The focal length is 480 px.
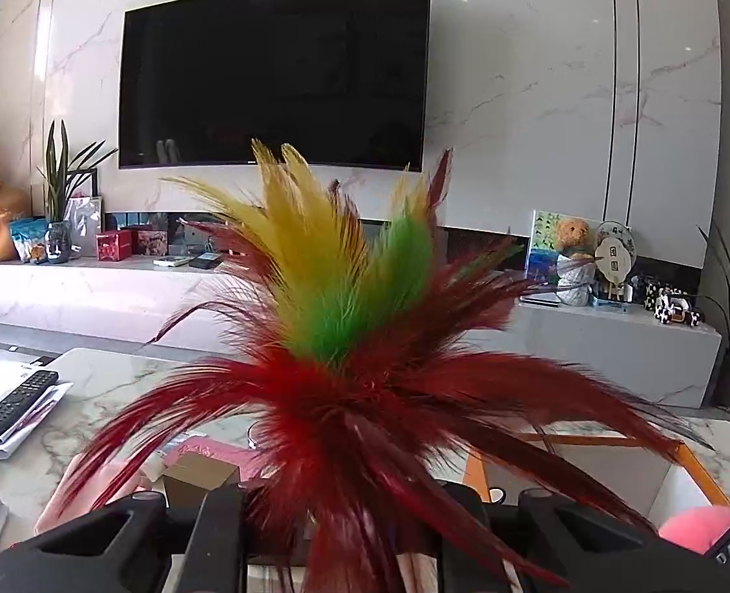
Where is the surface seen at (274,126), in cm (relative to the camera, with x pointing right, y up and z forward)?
(-30.0, 58.0, 155.2)

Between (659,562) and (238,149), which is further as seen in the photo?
(238,149)

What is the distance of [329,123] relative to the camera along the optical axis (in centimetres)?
152.2

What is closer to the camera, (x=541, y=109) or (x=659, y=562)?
(x=659, y=562)

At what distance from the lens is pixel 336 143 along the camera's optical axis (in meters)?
1.543

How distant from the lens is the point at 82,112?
66.07 inches

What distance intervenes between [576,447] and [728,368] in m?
1.564

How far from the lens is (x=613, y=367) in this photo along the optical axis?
1.463m

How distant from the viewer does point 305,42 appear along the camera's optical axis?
1.443m

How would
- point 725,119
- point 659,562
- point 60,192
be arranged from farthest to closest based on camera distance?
1. point 60,192
2. point 725,119
3. point 659,562

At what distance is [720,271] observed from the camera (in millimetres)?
1495

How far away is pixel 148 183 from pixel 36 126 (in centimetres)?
70.2

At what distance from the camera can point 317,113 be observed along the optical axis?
1.516 m

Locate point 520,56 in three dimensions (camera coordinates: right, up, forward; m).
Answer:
(0.531, 0.833, 1.454)

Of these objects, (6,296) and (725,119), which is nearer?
(725,119)

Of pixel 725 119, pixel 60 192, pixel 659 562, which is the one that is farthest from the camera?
pixel 60 192

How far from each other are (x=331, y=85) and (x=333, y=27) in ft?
0.680

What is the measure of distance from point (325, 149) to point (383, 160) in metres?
0.193

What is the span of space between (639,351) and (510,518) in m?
1.617

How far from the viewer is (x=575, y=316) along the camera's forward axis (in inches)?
56.99

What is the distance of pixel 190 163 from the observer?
5.364 ft

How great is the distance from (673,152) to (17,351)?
101.75 inches

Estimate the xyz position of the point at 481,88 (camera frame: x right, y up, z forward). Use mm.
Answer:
(396, 714, 1511)
